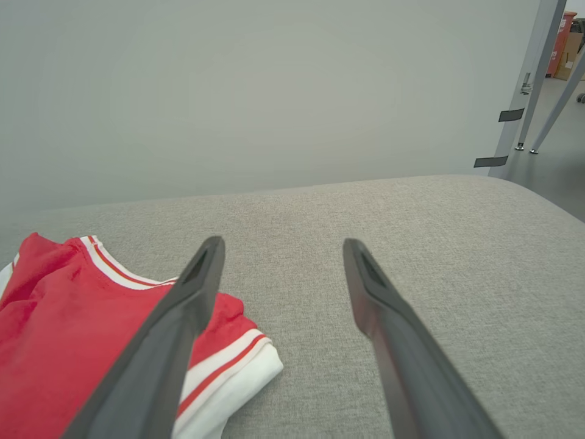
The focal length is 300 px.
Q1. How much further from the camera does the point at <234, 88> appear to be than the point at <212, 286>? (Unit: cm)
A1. by 43.7 cm

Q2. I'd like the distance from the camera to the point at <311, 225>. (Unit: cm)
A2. Roughly 32.0 cm.

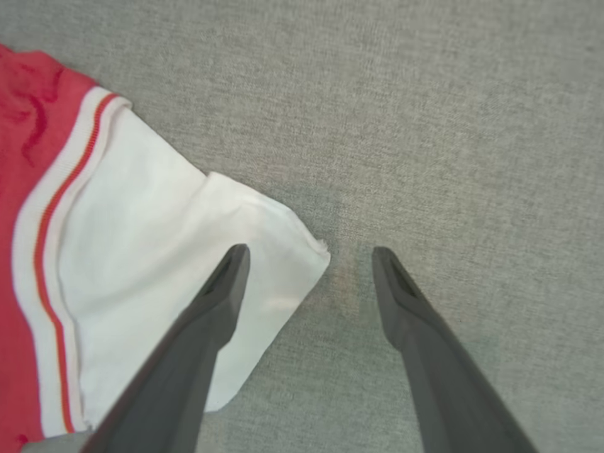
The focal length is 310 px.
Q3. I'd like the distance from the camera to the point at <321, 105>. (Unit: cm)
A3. Roughly 13.0 cm.

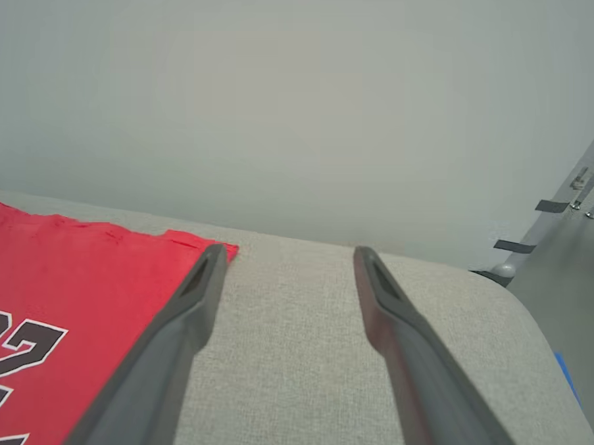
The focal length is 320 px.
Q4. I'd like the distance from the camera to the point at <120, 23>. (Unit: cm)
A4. Roughly 45.8 cm.

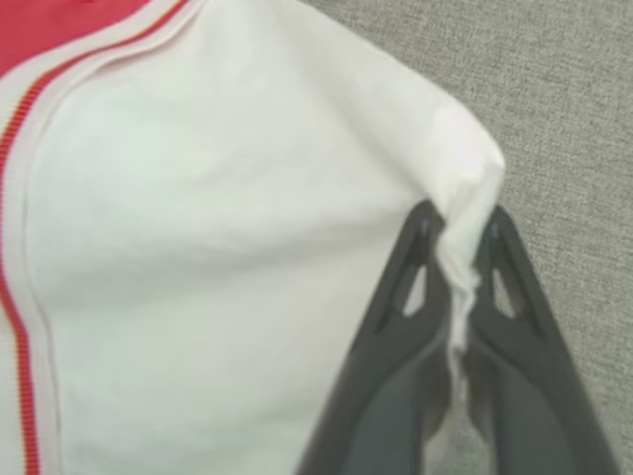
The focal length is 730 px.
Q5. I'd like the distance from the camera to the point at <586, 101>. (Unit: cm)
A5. Roughly 19.8 cm.

